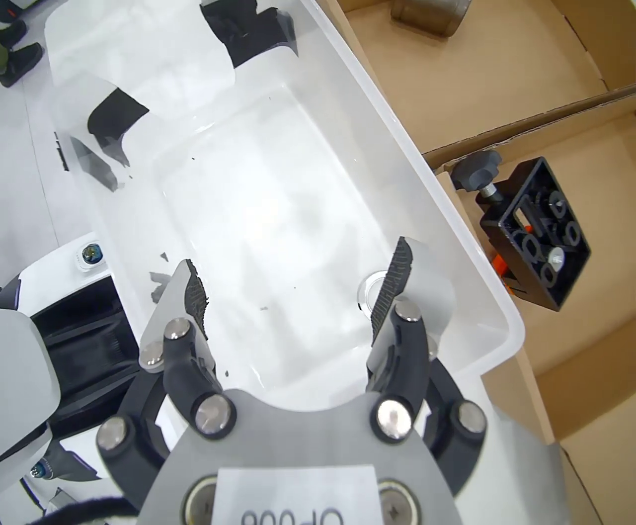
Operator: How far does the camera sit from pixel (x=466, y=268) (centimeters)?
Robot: It's 14.1 cm away.
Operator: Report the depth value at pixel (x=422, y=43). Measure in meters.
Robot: Pixel (x=422, y=43) sits about 0.239 m away.
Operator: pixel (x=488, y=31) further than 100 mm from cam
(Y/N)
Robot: Y
